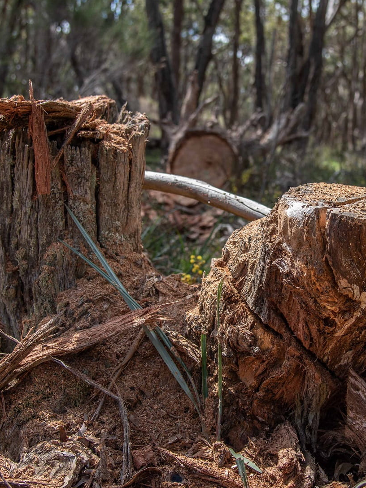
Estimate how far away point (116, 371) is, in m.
1.914
